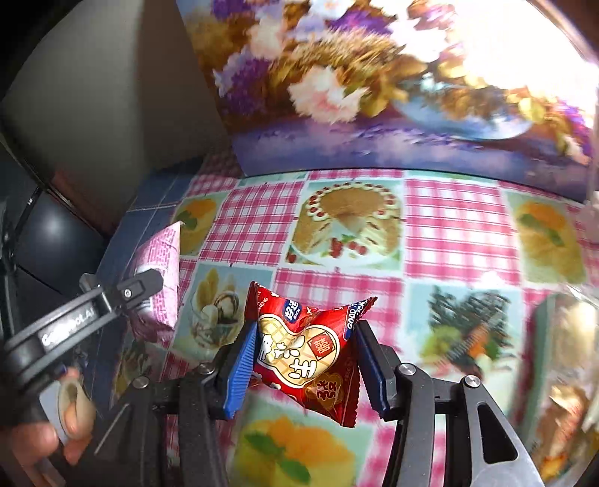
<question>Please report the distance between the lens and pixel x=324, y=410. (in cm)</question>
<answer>10.3 cm</answer>
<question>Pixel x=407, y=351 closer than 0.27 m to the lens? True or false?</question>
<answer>True</answer>
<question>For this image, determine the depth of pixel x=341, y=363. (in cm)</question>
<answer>10.8 cm</answer>
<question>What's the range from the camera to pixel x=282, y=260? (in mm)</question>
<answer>239 mm</answer>
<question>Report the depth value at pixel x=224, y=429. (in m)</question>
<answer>0.173 m</answer>
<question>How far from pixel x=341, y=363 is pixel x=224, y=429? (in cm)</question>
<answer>16.2 cm</answer>
